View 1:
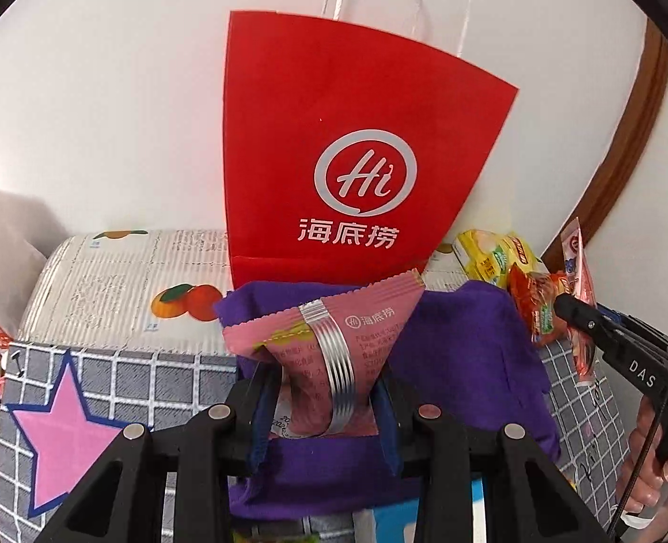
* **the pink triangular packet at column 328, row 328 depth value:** 103mm
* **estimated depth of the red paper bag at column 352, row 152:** 208mm
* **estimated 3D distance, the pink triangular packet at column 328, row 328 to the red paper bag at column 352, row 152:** 153mm
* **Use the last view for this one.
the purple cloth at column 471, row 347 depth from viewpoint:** 319mm
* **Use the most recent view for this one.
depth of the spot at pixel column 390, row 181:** 232mm
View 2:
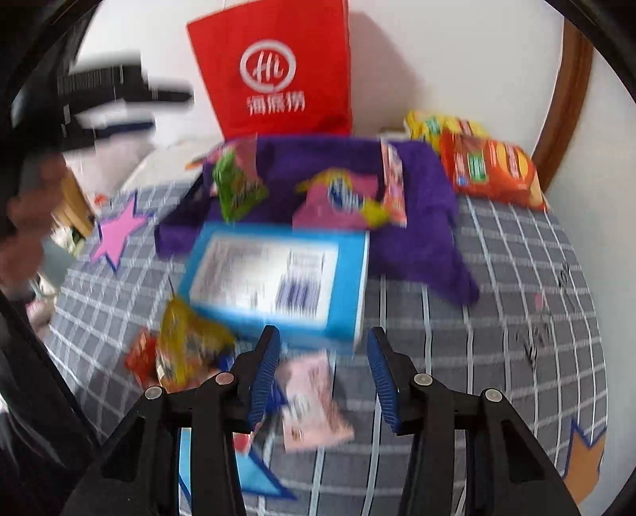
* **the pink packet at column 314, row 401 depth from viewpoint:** 165mm
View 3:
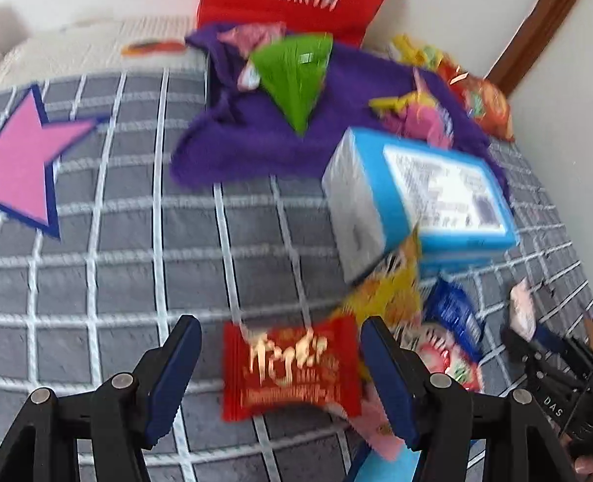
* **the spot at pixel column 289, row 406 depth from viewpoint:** 147mm
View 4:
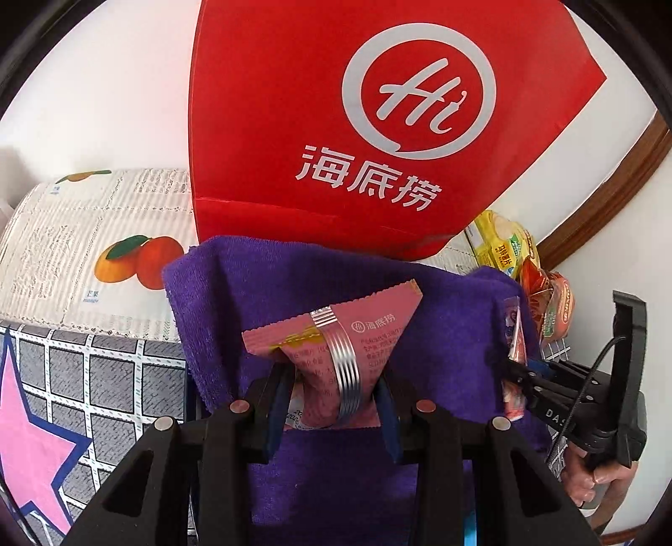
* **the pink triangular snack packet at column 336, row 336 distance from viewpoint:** 102mm
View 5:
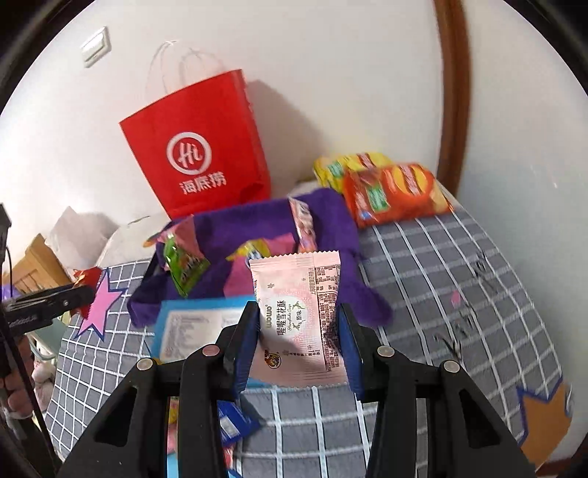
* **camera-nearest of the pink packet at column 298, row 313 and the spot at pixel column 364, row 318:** the pink packet at column 298, row 313
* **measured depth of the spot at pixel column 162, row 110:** 269mm
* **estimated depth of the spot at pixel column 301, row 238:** 333mm
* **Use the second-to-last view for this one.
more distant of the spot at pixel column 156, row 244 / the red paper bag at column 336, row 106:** the spot at pixel column 156, row 244
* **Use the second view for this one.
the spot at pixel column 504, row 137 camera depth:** 378mm
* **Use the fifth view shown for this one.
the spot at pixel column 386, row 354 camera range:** 72mm
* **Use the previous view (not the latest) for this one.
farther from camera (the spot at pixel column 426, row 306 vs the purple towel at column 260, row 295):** the spot at pixel column 426, row 306
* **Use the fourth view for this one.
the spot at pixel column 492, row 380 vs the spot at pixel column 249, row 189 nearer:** the spot at pixel column 249, row 189
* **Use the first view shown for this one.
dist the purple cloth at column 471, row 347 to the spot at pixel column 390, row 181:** 222mm
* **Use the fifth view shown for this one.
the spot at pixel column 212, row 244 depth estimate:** 388mm
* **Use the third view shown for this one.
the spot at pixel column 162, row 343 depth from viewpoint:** 145mm
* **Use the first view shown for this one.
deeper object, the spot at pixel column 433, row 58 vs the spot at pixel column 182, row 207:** the spot at pixel column 182, row 207
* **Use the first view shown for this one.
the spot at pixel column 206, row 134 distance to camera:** 278mm
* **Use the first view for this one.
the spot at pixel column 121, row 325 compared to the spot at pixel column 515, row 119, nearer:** the spot at pixel column 121, row 325
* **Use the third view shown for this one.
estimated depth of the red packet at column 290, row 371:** 139mm
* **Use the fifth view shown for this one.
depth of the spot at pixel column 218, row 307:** 227mm
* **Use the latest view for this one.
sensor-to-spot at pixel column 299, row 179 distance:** 511mm
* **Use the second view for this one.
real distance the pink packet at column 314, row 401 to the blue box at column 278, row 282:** 94mm
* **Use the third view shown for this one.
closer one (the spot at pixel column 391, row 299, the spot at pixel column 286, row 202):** the spot at pixel column 391, row 299
